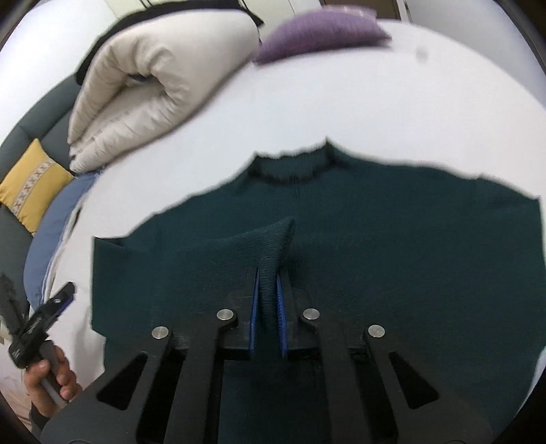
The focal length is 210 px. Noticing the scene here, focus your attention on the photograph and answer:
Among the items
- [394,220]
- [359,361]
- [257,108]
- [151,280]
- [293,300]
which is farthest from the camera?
[257,108]

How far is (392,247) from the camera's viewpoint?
13.5cm

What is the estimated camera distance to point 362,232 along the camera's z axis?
0.496 ft

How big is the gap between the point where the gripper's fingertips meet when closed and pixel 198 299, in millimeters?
66

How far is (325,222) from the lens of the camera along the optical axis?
17.1 cm

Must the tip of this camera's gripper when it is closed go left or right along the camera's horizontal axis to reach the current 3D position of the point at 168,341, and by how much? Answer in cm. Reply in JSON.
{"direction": "left", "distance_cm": 3.8}

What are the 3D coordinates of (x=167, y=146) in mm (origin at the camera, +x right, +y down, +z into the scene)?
(-235, -182, 422)

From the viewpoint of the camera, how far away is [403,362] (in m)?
0.050

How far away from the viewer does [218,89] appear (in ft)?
1.733

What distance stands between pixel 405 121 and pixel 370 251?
0.179 metres

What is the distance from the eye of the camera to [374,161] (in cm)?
18.4

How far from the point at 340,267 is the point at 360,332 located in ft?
0.244

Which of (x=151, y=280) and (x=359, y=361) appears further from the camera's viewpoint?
(x=151, y=280)

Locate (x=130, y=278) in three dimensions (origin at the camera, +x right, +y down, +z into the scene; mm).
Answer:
(-173, 67, 217)

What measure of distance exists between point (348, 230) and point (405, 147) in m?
0.118

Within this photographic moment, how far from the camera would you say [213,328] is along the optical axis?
2.81 inches

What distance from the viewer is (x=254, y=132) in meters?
0.296

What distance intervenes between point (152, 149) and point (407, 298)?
577 millimetres

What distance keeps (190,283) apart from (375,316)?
0.473 feet

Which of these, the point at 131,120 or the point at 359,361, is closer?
the point at 359,361

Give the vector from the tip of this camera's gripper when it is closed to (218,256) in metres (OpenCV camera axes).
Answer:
(-0.041, -0.011, 0.032)

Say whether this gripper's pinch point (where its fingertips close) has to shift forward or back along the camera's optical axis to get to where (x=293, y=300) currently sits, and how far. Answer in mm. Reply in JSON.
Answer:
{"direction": "back", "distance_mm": 37}

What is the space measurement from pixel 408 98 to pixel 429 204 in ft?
0.649

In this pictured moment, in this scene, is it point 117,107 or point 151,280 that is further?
point 117,107

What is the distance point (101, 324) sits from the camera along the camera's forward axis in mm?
191

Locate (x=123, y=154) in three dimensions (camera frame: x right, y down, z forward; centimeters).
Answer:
(-52.0, -25.0, 59.2)

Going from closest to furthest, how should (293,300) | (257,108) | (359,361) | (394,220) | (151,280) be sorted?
1. (359,361)
2. (293,300)
3. (394,220)
4. (151,280)
5. (257,108)
